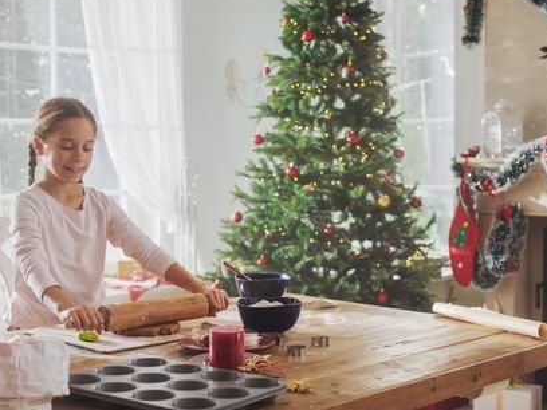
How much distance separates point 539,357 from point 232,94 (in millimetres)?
3422

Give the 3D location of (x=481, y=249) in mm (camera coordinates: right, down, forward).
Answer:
(929, 201, 4083)

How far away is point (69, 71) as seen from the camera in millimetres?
4321

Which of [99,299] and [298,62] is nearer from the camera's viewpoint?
[99,299]

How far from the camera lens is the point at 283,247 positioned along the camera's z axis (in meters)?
3.93

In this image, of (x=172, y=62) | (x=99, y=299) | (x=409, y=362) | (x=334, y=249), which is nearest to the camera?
(x=409, y=362)

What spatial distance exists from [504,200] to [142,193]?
171cm

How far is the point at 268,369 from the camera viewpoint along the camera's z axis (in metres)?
1.52

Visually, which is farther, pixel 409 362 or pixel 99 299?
pixel 99 299

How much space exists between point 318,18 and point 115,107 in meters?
1.09

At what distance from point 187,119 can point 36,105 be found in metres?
0.87

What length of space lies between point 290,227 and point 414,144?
1245 millimetres

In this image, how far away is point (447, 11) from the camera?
4722 millimetres

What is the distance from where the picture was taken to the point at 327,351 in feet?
5.56

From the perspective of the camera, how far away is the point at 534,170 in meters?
3.93

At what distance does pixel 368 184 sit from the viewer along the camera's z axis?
3.95m

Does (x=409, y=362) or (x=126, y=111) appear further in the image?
(x=126, y=111)

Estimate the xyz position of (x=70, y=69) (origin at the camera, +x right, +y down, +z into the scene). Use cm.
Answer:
(-99, -66, 433)

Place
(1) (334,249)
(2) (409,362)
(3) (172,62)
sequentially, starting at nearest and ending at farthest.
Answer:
(2) (409,362) < (1) (334,249) < (3) (172,62)

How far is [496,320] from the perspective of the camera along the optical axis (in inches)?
76.9

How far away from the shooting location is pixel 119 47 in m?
4.33

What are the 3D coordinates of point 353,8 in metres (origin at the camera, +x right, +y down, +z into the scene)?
(0.35, -0.86, 3.96)

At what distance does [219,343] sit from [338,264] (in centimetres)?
241
